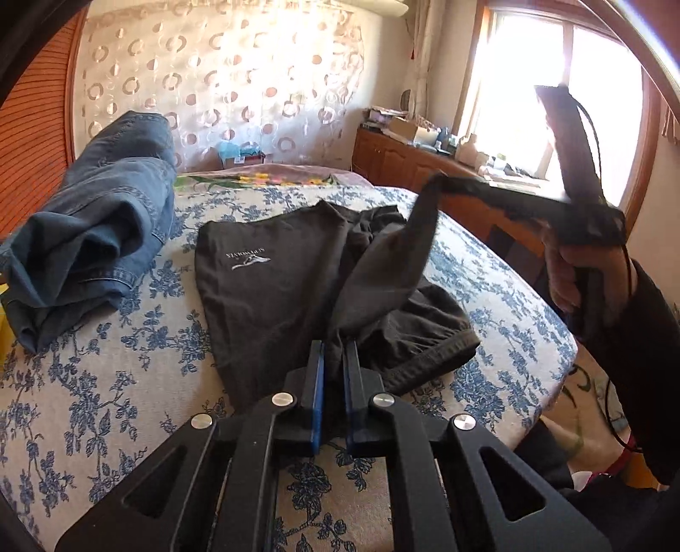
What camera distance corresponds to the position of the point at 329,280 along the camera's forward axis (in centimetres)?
23.0

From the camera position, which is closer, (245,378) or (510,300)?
(245,378)

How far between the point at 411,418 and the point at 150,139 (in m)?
0.356

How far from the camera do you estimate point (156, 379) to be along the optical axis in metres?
0.146

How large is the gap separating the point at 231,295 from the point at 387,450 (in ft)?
0.610

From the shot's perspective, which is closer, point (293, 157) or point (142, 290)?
point (142, 290)

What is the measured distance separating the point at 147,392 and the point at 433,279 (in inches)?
11.91

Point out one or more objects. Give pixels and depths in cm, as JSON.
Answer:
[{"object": "black pants", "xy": [272, 288], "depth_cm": 23.4}, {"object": "bed", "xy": [128, 403], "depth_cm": 12.5}, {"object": "circle-patterned curtain", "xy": [221, 80], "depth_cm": 135.8}]

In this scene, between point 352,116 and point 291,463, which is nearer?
point 291,463

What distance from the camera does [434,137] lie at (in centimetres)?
165.5

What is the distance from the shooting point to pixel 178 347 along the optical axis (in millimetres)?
170

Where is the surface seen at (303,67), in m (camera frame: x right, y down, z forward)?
(-0.233, -1.694, 1.516)

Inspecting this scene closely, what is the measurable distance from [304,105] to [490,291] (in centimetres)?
210.1

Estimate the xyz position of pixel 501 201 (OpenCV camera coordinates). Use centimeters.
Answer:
(11.5, -5.7, 14.6)

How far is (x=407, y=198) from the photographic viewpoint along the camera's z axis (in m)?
0.507

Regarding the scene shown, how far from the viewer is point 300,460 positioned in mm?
129

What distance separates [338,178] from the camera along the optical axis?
141.2 centimetres

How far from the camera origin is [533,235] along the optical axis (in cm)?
104.7
